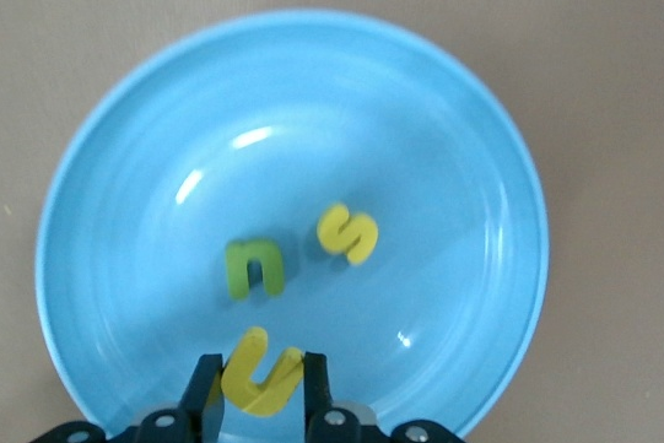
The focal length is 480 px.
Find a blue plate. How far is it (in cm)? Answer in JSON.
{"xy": [263, 98], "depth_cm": 18.4}
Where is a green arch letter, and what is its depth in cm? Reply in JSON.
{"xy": [255, 249], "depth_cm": 18.9}
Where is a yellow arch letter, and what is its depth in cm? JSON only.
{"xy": [247, 389], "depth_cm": 14.3}
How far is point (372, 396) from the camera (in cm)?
20.9
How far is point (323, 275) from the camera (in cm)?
20.1
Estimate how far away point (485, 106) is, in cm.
18.2
